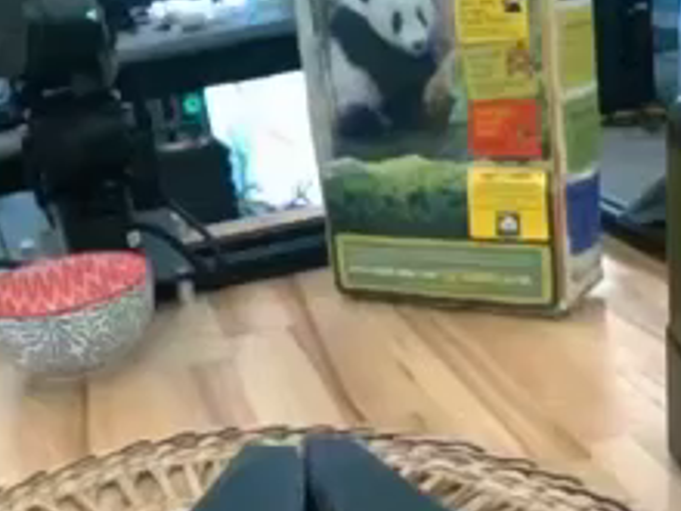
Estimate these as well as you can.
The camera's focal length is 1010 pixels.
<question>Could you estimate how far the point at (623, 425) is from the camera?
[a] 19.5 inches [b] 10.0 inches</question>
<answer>[a] 19.5 inches</answer>
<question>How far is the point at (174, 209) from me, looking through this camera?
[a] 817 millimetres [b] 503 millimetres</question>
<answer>[a] 817 millimetres</answer>
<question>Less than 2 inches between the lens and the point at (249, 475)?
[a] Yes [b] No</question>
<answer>[b] No</answer>
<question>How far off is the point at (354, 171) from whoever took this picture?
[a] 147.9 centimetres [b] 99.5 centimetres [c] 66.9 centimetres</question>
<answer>[c] 66.9 centimetres</answer>
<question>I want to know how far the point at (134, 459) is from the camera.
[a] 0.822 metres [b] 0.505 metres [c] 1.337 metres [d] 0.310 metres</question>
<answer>[b] 0.505 metres</answer>
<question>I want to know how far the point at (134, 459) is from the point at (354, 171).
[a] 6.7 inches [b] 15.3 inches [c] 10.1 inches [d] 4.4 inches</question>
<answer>[c] 10.1 inches</answer>
